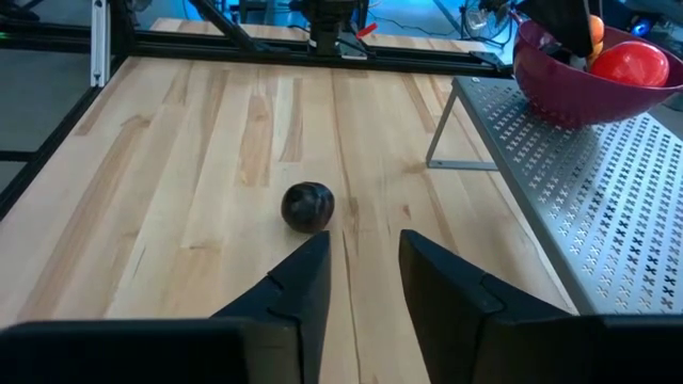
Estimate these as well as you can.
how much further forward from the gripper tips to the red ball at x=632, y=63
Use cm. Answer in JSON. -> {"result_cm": 21.3}
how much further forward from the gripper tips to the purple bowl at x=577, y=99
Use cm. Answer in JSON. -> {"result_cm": 21.8}
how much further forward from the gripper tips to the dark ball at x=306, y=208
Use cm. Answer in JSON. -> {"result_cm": 23.7}
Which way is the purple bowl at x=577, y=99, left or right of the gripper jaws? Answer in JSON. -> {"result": "right"}
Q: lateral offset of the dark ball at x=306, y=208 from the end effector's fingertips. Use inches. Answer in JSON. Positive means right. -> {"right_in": -1.7}
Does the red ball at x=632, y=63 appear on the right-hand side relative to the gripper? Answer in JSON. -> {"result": true}
